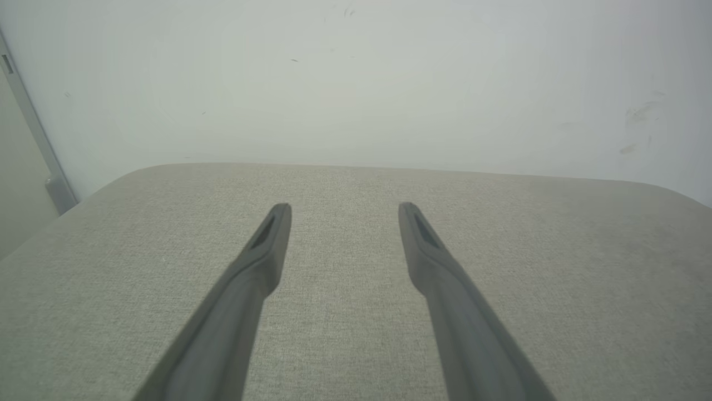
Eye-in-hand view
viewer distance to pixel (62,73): 22.4 in
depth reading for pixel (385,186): 16.9 in
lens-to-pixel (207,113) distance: 24.3 in
